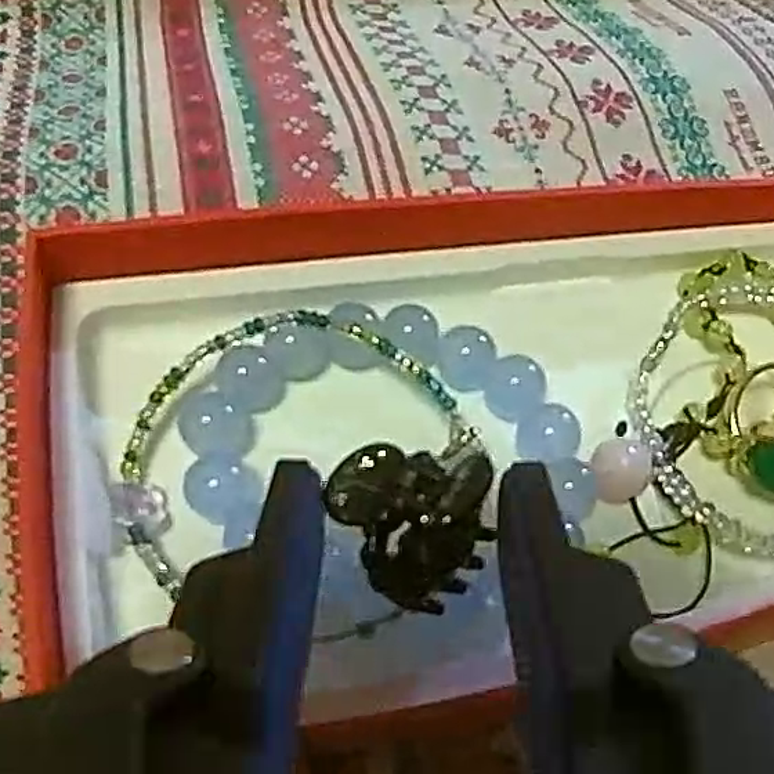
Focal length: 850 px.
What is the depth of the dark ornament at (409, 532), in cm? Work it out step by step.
Physical span: about 2.4 cm
Edge pixels: (407, 452), (412, 611)
Span in the image = sqrt((412 - 407)^2 + (611 - 452)^2) = 159 px
Distance from the camera = focal length * physical span / span in the image = 850 * 2.4 / 159 = 12.8 cm
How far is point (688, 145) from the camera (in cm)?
25.6
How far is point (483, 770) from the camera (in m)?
0.146
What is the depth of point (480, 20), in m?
0.292
